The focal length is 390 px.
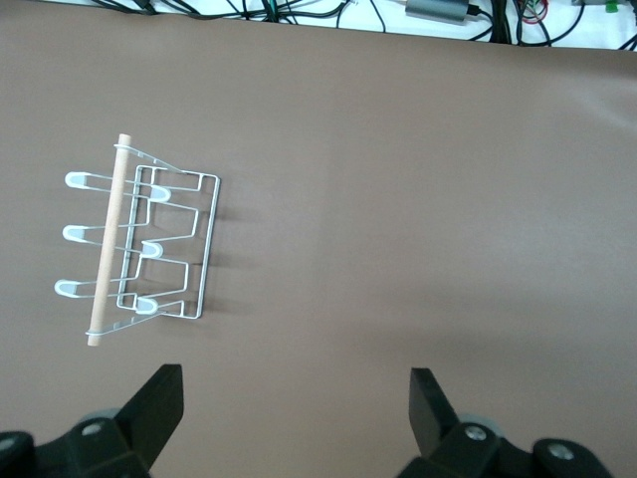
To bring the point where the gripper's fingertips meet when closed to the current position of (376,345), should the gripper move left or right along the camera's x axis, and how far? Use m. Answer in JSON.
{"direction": "right", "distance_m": 0.096}

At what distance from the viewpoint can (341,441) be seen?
600 mm

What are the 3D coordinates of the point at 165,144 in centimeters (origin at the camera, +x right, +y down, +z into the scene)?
(-25.1, -15.8, 61.8)

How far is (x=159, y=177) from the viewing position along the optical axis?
24.16 inches

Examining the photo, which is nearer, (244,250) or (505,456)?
(505,456)

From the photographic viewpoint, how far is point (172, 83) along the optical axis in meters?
0.619

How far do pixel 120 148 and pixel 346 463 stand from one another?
1.808 ft

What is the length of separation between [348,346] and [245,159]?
0.336 meters

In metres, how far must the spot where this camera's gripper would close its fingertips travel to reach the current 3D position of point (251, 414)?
0.498

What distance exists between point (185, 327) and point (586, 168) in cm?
67.7

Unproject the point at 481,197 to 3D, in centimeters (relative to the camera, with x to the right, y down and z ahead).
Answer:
(24.9, -7.1, 60.1)

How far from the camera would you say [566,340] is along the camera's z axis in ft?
1.942

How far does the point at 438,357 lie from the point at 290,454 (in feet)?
0.913

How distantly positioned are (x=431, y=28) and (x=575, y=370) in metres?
0.585

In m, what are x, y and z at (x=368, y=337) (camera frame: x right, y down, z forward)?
(0.074, 0.146, 0.602)

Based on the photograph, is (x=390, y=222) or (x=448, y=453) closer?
(x=448, y=453)

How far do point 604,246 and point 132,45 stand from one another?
815 millimetres

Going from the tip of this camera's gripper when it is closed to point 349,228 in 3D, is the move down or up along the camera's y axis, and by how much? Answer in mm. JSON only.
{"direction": "up", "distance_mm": 85}

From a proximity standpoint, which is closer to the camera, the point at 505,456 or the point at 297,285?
the point at 505,456

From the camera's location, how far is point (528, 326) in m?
0.594

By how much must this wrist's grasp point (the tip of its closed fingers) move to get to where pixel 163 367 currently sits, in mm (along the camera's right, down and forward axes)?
(-50, -15, -18)

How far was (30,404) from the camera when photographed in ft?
2.026

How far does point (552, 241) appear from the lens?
0.596m

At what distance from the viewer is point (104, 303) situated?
44.7 cm

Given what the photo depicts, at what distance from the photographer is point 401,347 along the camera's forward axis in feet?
1.969
